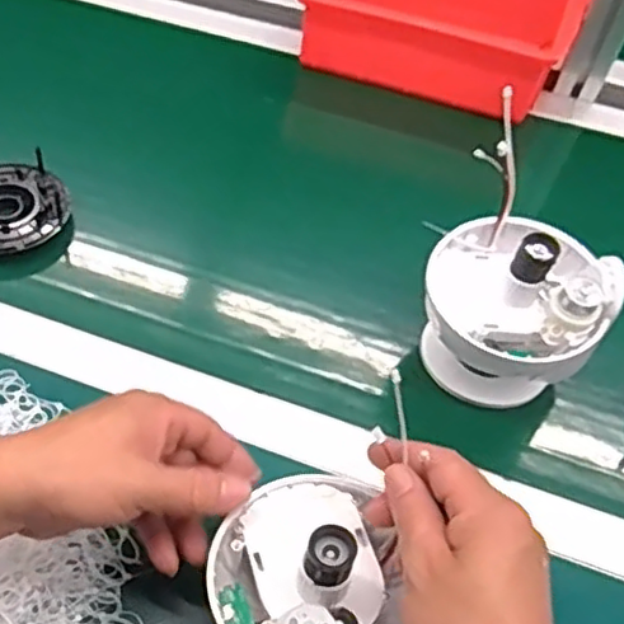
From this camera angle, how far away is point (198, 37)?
2.797ft

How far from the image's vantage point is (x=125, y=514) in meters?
0.37

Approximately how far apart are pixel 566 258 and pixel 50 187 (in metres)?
0.40

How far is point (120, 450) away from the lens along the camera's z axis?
1.212 feet

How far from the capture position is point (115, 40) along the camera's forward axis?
2.827ft

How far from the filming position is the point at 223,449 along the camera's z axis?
43.3 centimetres

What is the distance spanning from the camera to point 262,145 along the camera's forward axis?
85.6cm

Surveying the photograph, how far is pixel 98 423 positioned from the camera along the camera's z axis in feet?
1.24

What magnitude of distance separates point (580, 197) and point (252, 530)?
56.4 cm

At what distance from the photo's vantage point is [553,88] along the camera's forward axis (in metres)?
0.83

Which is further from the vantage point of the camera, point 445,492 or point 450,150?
point 450,150

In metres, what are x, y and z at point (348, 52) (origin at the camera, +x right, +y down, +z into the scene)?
(0.029, -0.241, 0.805)

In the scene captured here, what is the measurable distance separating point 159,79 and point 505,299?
48.1cm

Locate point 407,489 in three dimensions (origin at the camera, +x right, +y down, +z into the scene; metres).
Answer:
(0.045, 0.087, 0.384)

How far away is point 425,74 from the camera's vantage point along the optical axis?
2.611 ft

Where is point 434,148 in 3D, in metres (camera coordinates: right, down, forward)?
(0.112, -0.152, 0.812)

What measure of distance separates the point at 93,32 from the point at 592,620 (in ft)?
2.41

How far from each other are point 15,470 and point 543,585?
0.24 m

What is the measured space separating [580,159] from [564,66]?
0.09 meters
